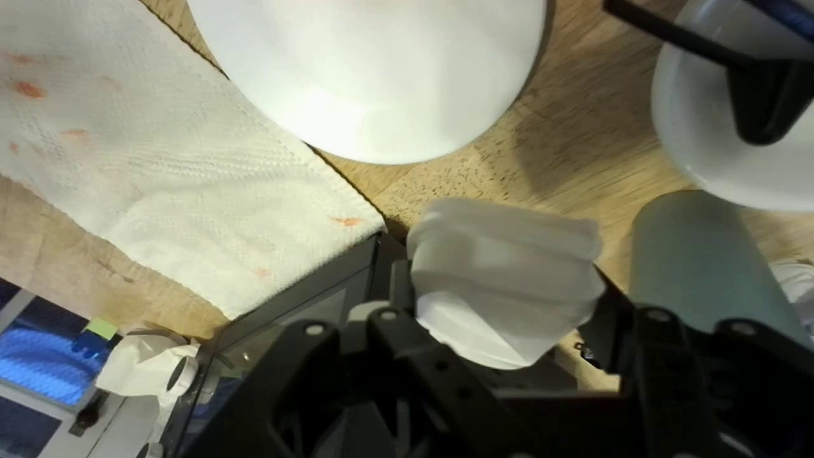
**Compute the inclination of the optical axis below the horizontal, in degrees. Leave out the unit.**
39

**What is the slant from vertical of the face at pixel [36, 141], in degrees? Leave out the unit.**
89

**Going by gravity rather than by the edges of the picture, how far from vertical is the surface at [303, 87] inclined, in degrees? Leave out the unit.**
79

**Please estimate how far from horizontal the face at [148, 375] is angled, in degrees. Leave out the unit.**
14

